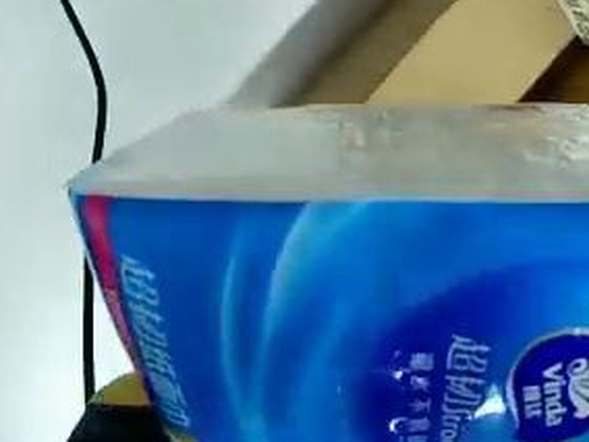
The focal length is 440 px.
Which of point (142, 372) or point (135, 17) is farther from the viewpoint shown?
point (135, 17)

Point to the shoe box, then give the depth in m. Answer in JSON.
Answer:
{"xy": [502, 34], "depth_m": 0.270}

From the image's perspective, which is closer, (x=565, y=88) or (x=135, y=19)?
(x=135, y=19)

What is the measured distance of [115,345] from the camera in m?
0.32

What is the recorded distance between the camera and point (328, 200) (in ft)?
0.16

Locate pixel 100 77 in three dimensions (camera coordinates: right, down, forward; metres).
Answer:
(-0.119, -0.081, 0.235)

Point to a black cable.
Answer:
(100, 88)

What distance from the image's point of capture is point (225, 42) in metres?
0.25

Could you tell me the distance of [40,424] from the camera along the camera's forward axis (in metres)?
0.35

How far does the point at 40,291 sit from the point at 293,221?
0.32 m

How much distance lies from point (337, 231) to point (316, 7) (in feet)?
0.78

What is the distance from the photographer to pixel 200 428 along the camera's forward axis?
2.74 inches

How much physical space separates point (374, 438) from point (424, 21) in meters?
0.19

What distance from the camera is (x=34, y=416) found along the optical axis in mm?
343

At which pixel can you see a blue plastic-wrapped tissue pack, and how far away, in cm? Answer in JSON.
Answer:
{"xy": [388, 335], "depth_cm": 5.3}

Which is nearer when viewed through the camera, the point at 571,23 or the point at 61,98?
the point at 61,98

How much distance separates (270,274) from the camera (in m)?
0.05

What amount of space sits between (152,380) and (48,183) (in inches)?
9.55

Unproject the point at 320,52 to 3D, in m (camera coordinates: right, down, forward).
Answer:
(0.014, -0.105, 0.260)

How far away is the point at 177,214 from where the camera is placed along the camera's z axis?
5.3 cm
